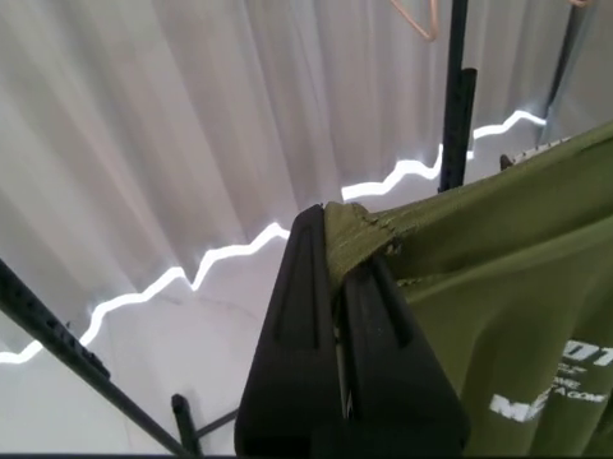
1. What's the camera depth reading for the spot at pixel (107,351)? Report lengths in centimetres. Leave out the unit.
127
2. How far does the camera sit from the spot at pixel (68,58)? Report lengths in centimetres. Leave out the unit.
94
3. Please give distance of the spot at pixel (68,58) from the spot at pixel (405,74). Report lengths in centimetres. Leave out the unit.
101
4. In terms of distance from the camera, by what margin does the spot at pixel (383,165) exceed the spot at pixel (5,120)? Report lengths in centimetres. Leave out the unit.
64
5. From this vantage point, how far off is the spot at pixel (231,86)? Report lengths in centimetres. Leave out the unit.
115
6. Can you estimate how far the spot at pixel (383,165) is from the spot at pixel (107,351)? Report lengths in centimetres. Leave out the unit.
116
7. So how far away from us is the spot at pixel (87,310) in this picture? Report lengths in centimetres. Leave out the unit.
134
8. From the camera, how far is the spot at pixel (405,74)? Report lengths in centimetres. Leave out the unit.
140
